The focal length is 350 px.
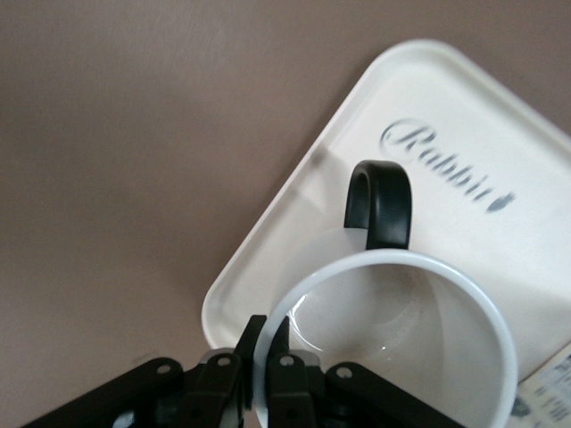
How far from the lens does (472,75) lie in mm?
191

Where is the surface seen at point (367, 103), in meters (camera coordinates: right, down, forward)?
(0.045, -0.065, 0.196)

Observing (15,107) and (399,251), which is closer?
(399,251)

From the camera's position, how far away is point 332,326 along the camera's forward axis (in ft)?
0.622

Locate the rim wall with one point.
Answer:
[393,267]

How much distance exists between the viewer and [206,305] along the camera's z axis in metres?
0.204

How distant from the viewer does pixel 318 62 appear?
7.75 inches

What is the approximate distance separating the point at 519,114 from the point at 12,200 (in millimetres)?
307

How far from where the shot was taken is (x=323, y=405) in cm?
10.7

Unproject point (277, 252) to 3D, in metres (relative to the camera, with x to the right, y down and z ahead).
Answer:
(-0.006, 0.021, 0.208)

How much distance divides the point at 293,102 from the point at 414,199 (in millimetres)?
91

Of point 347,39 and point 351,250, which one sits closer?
point 351,250

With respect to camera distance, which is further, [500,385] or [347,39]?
[347,39]

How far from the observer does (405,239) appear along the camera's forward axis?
4.83 inches

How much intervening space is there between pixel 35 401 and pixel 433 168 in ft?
0.973

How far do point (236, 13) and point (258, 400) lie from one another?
0.195m

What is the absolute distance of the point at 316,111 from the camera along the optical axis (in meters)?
0.201

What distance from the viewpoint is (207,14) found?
19.4 cm
